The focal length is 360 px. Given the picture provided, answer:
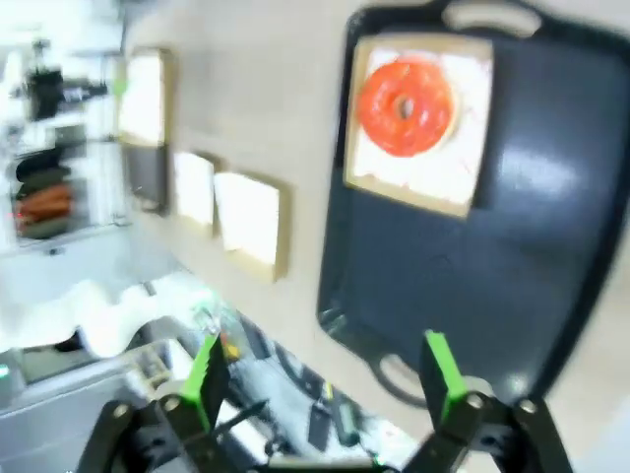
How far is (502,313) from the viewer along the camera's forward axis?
30.3cm

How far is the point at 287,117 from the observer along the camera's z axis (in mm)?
446

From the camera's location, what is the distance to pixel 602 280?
0.211 m

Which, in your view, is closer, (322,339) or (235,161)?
(322,339)

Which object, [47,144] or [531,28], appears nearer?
[531,28]

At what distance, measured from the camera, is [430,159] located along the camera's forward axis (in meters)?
0.311

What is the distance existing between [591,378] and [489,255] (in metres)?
0.161

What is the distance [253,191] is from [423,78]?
30.4cm

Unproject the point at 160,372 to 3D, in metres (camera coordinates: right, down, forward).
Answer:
(-1.586, 1.315, 3.270)

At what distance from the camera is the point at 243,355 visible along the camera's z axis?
0.994 metres

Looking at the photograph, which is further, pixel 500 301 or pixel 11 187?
pixel 11 187

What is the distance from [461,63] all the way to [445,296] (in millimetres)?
223

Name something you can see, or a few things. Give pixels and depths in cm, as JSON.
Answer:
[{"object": "black tray", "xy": [532, 246], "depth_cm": 27.0}, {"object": "red donut", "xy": [406, 106], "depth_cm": 29.4}]

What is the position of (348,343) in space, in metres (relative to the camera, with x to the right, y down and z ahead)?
(0.041, 0.124, 0.434)

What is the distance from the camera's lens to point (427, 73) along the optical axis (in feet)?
0.868

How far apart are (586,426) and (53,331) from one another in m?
1.082

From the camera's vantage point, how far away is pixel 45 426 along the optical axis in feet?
8.462

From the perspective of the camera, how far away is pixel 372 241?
393mm
